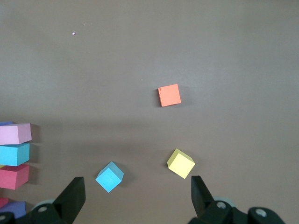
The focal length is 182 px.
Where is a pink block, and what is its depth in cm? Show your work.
Pixel: (15, 133)
Opposite edges: (15, 123), (16, 144)
Size in the image = √((16 − 15)² + (144 − 123)²) = 21 px
Actual size ≈ 6.5 cm
Distance from the camera = focal length × actual size / size in the image = 182 × 6.5 / 21 = 56.3 cm
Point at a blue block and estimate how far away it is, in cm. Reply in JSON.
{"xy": [14, 154], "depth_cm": 56.7}
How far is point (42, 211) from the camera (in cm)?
10.0
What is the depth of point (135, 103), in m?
0.61
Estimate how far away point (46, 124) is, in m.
0.62
